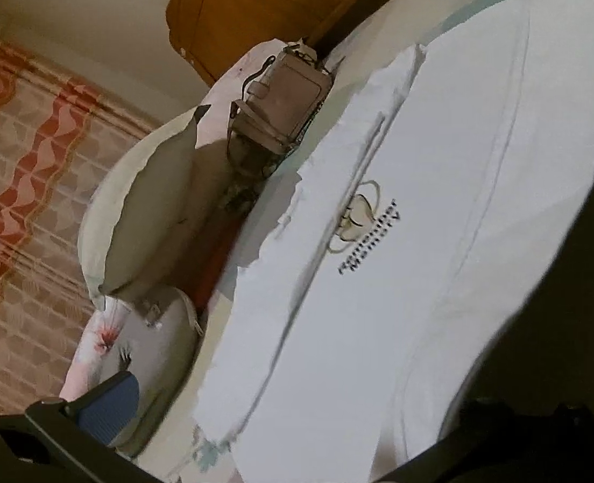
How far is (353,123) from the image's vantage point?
1.689 feet

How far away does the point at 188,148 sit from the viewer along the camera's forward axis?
0.786 metres

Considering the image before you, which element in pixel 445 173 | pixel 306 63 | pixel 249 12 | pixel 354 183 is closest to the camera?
pixel 445 173

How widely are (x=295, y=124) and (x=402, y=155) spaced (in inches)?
19.65

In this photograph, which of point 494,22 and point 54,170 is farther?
point 54,170

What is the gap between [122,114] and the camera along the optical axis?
2373mm

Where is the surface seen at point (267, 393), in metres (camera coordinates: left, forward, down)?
(0.025, 0.324, 0.129)

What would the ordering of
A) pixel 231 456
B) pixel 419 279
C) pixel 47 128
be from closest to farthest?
pixel 419 279 < pixel 231 456 < pixel 47 128

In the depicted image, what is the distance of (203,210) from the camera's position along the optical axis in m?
0.875

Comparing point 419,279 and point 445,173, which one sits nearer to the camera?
point 419,279

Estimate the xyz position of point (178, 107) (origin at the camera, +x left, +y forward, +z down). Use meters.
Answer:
(0.789, 2.554, -0.926)

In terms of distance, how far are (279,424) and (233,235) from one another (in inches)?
23.27

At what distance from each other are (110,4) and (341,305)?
214.6 centimetres

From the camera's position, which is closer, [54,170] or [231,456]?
[231,456]

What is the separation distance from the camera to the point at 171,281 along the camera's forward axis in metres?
0.840

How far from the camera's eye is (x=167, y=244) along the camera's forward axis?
84.1cm

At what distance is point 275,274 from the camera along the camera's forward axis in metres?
0.458

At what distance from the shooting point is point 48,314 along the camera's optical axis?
2.157 metres

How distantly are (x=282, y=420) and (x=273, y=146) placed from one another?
0.628 meters

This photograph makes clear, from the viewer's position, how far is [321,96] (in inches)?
30.85

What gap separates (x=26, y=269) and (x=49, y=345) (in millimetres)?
513

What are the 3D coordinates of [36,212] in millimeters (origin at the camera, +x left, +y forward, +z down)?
(1653, 2174, -225)

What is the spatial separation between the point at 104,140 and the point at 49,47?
36.89 inches
